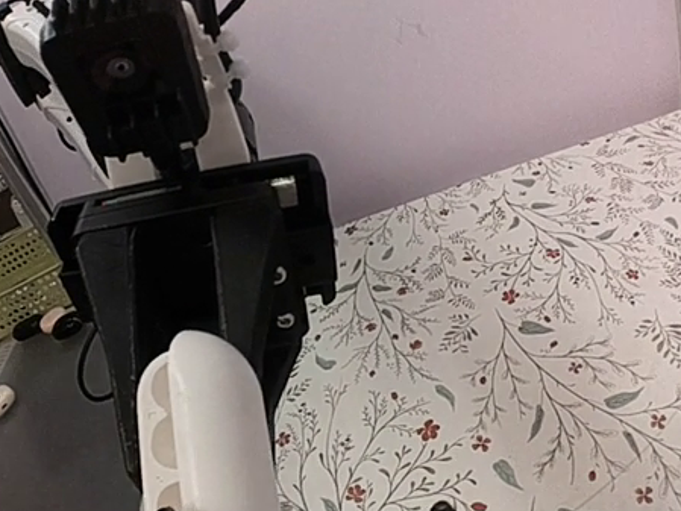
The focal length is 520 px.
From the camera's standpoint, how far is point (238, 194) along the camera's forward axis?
161 millimetres

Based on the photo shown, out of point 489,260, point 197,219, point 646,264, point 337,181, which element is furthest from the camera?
point 337,181

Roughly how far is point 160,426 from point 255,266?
0.05 m

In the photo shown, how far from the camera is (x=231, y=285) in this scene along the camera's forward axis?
5.53 inches

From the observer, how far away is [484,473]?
0.35 m

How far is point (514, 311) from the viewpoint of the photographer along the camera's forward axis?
46.9 centimetres

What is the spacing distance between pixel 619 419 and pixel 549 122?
49.7 cm

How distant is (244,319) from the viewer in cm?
13.5

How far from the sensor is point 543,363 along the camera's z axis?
410 millimetres

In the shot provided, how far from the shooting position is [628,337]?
39.7 centimetres

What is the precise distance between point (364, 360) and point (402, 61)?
391 mm

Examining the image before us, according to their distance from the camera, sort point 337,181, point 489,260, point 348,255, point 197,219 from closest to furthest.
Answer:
point 197,219 < point 489,260 < point 348,255 < point 337,181

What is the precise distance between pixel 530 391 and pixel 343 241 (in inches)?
12.98

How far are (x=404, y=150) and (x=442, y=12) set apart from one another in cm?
19.8

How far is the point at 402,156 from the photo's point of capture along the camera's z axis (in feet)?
2.34

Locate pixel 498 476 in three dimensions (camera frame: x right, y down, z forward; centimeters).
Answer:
(11.7, 16.0, 34.3)

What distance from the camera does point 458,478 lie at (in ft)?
1.16

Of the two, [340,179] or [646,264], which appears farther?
[340,179]

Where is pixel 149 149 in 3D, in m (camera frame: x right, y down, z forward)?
(-0.053, -0.030, 0.137)

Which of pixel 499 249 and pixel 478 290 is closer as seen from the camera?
pixel 478 290

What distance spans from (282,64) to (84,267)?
21.30 inches

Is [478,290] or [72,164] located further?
[72,164]

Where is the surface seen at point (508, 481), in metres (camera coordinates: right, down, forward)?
(0.124, 0.161, 0.337)
